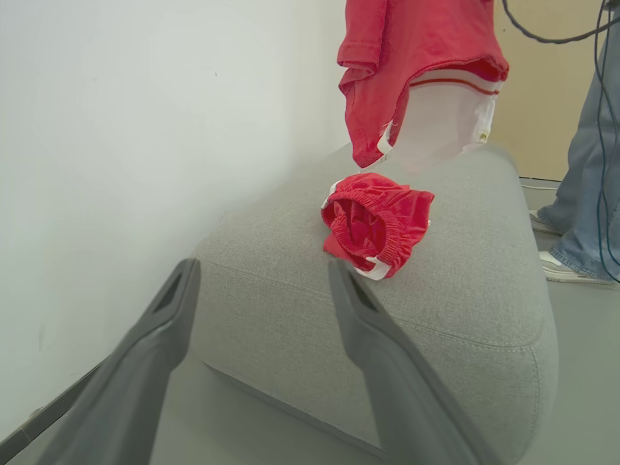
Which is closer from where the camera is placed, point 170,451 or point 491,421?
point 491,421

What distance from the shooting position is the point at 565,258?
3.507 ft

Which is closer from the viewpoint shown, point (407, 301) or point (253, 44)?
point (407, 301)

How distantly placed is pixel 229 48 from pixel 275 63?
0.26 metres

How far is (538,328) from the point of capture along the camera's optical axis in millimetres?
418

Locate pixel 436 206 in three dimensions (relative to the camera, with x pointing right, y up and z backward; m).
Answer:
(0.237, 0.049, -0.639)

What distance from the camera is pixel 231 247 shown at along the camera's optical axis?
0.56 meters

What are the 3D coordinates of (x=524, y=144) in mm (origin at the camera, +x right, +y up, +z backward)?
(1251, 519, -2007)

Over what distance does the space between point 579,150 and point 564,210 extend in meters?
0.23

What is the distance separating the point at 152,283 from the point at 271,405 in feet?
1.36

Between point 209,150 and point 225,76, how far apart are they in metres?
0.22

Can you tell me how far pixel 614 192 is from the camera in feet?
3.07

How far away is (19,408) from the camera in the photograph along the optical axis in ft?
1.81

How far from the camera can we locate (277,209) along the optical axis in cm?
65.8

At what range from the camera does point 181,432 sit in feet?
2.04

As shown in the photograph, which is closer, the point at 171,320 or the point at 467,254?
the point at 171,320

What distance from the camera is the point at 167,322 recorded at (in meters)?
0.08

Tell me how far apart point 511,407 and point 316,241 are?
1.056ft

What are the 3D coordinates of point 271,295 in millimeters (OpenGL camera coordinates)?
(-59, -96, -496)

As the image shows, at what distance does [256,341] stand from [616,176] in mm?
1034

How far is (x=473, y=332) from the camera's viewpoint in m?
0.41

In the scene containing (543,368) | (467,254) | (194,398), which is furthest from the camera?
(194,398)

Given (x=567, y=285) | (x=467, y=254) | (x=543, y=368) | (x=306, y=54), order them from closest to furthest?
(x=543, y=368), (x=467, y=254), (x=567, y=285), (x=306, y=54)
